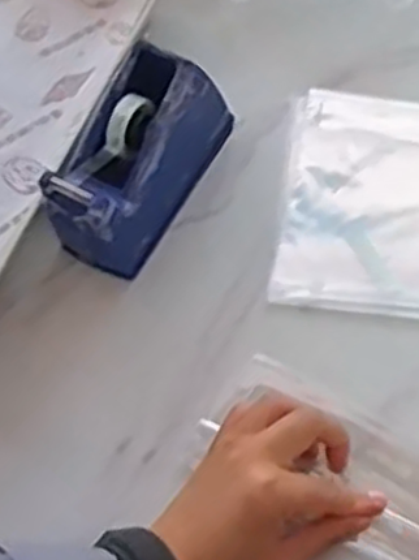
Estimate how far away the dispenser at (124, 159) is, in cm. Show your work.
Edge pixels: (197, 64), (70, 254)
Actual size ≈ 14.6 cm
Apparent size = √((197 - 70)² + (254 - 64)²) = 229 px
Focal length ≈ 880 px
Distance from the camera = focal length × actual size / apparent size = 880 × 14.6 / 229 = 56.1 cm
